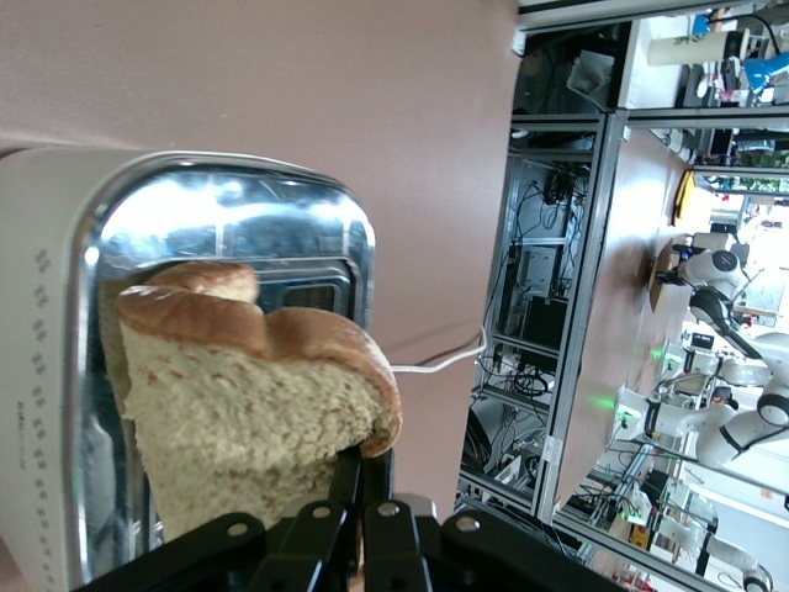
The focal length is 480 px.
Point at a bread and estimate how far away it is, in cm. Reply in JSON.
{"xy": [244, 400], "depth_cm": 15.6}
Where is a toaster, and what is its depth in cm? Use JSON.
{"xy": [94, 221], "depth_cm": 15.7}
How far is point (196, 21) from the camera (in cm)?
33.5
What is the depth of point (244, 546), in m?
0.104
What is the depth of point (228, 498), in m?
0.167
